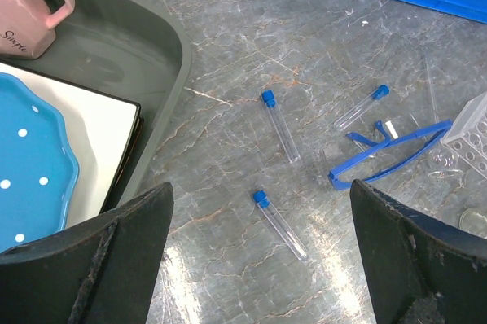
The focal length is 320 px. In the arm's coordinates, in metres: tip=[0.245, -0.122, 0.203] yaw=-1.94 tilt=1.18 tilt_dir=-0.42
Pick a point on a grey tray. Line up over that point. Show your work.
Grey tray: pixel (120, 47)
Going straight down, the gripper lands at: (243, 222)
Error right in the image: about -0.143 m
Error up in the image: about 0.192 m
Image right, in the arm's axes = (cos(yaw), sin(yaw)) = (cos(-1.94), sin(-1.94)) = (-0.361, -0.933)
Image up, in the arm's axes = (-sin(yaw), cos(yaw)) = (0.933, -0.361)
Move = error right * image right + error up * image up = -0.143 * (-0.361, -0.933) + 0.192 * (0.933, -0.361) = (0.231, 0.064) m
New position = tip + move = (0.245, -0.122) + (0.231, 0.064) = (0.476, -0.058) m
Length of the move = sqrt(0.231^2 + 0.064^2) = 0.240 m
Lined up before the move (within 0.02 m)? 0.240 >= 0.02, so no
